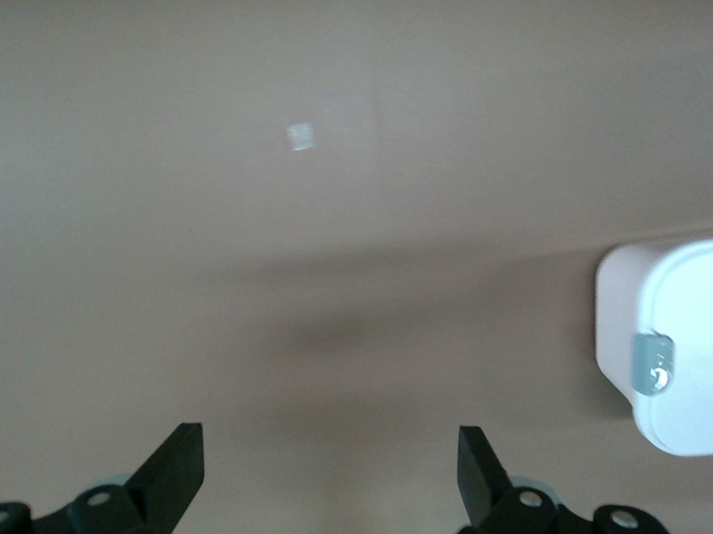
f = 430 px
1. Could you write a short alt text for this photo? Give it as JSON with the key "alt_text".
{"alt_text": "Two black gripper fingers over a plain surface, with a rounded container partly in view at the right and a small square piece further back."}
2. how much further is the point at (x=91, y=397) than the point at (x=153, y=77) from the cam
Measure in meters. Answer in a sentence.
Behind the point at (x=153, y=77), at a greater camera distance, sits the point at (x=91, y=397), by 0.105 m.
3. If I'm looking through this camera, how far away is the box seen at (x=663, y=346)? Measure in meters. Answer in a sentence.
Relative to the camera, the box seen at (x=663, y=346) sits at a depth of 0.426 m.
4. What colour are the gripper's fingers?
The gripper's fingers are black.
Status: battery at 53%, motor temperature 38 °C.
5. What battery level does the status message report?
The status message reports a battery level of 53%.
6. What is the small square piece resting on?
The small square piece is on the plain, bare surface.
